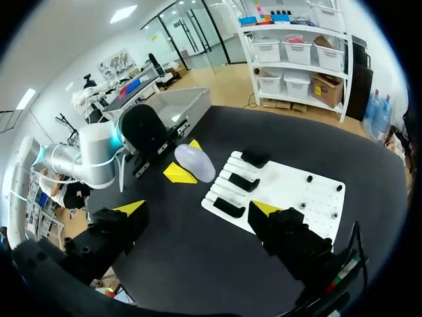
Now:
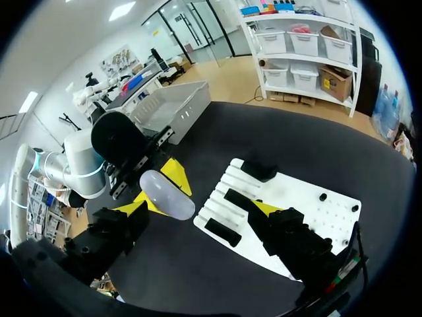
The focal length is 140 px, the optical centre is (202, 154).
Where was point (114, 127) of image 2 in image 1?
[142, 116]
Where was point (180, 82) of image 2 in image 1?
[176, 87]
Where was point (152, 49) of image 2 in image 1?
[150, 54]
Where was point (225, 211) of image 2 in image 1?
[228, 193]
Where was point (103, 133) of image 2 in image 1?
[132, 121]
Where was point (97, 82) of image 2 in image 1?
[95, 84]
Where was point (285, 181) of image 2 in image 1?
[278, 168]
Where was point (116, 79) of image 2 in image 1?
[115, 82]
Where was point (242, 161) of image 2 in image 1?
[241, 153]
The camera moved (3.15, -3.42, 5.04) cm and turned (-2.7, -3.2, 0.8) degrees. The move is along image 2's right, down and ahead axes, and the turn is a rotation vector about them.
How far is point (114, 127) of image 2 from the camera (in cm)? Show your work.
Match in image 1: (142, 116)
Lens distortion: too large to triangulate
Depth by eye ≈ 15.9 cm
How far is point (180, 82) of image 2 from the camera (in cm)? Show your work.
Match in image 1: (176, 87)
Lens distortion: too large to triangulate
Depth by eye ≈ 304.8 cm
